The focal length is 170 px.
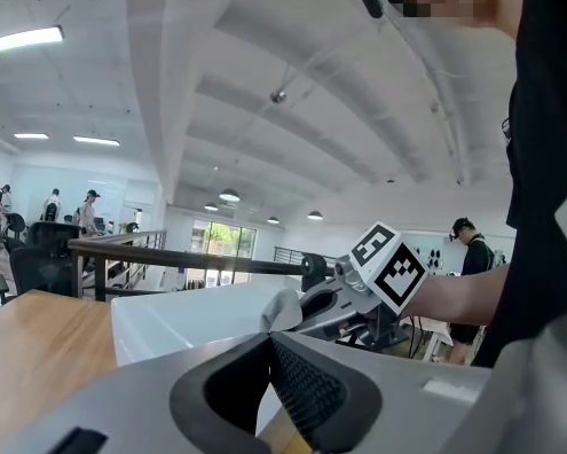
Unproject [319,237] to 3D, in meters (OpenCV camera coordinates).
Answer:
(1.250, 0.374, 6.038)

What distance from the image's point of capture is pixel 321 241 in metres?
6.089

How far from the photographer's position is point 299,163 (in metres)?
4.930

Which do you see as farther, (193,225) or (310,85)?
(193,225)

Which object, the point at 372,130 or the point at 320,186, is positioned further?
the point at 320,186

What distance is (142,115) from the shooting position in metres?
1.232

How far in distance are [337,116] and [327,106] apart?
0.332 meters

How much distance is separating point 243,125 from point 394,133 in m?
3.164

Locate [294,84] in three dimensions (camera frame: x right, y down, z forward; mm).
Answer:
(203, -2204, 2306)

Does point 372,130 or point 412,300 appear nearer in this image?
point 412,300

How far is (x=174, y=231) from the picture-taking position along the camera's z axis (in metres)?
4.985

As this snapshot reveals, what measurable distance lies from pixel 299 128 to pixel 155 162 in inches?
112.64

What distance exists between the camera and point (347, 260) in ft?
0.730

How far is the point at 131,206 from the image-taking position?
3934 millimetres

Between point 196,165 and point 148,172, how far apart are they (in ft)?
4.666

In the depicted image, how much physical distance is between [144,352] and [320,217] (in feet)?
19.670

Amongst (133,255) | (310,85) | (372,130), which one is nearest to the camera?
(133,255)

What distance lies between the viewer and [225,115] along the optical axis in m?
3.228

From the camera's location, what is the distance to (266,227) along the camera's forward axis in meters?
5.819

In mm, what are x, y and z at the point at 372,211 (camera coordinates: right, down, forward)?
(2844, -525, 5259)

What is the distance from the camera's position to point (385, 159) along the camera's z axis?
13.322ft

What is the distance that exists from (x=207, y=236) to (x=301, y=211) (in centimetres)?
342.0

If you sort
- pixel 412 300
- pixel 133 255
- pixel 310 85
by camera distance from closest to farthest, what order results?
pixel 412 300
pixel 133 255
pixel 310 85
